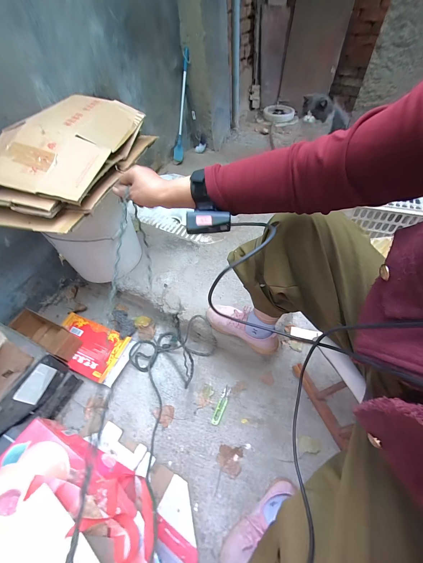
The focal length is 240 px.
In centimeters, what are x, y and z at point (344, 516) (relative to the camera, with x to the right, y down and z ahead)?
(16.8, 29.7, 30.0)

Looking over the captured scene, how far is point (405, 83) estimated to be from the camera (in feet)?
3.335

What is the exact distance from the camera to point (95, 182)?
1.829ft

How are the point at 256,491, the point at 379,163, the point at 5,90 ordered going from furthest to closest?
the point at 5,90 > the point at 256,491 > the point at 379,163

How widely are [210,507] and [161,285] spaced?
0.664m

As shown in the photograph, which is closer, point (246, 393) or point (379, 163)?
point (379, 163)

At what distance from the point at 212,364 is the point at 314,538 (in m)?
0.550

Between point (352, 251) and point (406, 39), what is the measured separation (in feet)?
3.916

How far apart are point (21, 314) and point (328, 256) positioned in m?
1.027

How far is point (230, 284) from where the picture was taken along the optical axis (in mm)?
888

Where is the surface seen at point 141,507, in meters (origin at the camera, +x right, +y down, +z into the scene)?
(-0.151, 0.489, 0.513)

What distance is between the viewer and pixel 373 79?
3.361 ft

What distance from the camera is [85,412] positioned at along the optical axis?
0.775 meters

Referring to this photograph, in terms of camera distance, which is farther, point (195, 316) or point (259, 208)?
point (195, 316)

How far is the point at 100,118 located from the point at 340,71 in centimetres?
242.3

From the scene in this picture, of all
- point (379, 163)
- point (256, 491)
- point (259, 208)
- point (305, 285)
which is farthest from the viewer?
point (256, 491)

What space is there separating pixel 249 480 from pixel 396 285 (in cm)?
68.7

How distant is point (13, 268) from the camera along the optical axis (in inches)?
35.33

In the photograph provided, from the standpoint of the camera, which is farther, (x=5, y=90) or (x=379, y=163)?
(x=5, y=90)

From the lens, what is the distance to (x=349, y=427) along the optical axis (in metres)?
0.656

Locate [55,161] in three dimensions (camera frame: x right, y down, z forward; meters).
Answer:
(-0.360, -0.277, 0.548)

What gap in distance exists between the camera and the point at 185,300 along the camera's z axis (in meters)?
0.850

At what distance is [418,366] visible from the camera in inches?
8.29
